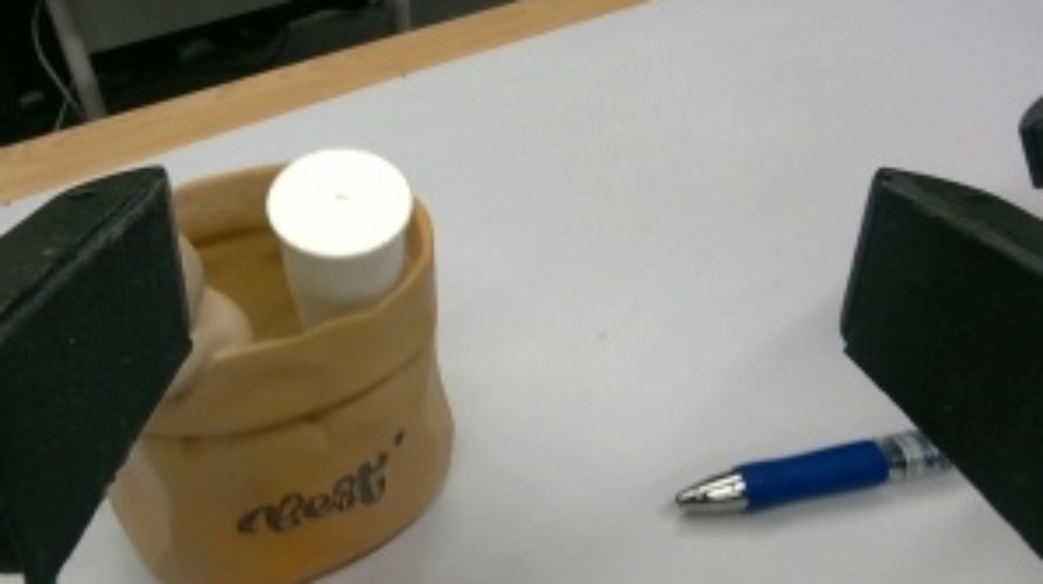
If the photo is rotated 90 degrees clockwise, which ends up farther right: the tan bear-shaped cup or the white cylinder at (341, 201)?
the white cylinder

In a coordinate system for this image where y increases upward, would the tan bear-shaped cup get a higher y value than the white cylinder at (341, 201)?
no

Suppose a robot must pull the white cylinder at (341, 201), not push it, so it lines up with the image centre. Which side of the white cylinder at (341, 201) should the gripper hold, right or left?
right

